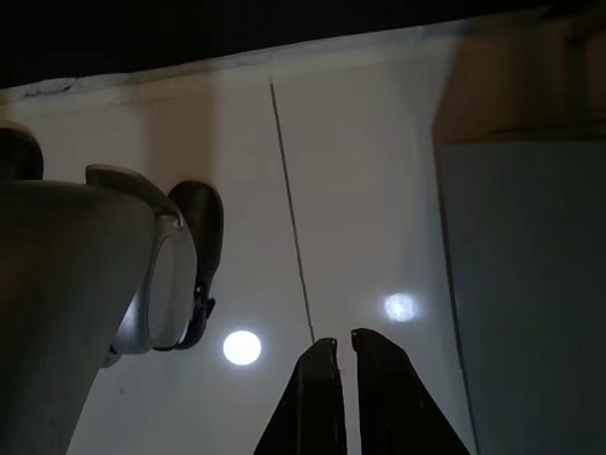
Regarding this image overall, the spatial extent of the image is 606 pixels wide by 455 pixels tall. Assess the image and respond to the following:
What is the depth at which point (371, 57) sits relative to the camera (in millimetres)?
621

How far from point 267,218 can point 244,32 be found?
206 mm

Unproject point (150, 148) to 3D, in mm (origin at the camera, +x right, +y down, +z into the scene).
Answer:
(-172, -88, 608)

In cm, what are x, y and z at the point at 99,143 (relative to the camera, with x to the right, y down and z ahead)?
(-22.7, -9.4, 60.4)

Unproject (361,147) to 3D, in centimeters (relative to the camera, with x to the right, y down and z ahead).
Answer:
(6.8, -9.2, 62.5)

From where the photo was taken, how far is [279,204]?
62.3 centimetres

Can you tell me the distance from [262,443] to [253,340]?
56.8 centimetres

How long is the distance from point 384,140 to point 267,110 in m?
0.138

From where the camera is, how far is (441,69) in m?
0.630

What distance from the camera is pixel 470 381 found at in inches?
25.25

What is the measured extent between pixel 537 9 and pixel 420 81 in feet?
0.530

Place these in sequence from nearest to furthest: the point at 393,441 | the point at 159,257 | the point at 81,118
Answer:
the point at 393,441 < the point at 159,257 < the point at 81,118

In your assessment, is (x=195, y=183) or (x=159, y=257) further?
(x=195, y=183)

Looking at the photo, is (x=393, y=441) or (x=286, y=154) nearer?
(x=393, y=441)

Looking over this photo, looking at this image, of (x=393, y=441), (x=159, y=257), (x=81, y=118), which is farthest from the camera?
(x=81, y=118)

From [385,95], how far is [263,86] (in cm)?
13.9

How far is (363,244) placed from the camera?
633 mm

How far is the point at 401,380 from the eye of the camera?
8.5cm

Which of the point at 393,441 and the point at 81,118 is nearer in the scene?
the point at 393,441

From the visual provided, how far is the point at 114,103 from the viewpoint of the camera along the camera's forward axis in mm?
602

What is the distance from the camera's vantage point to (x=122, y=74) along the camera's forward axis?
1.956 ft

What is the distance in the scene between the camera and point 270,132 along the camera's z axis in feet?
2.023

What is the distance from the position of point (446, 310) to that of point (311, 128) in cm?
26.9
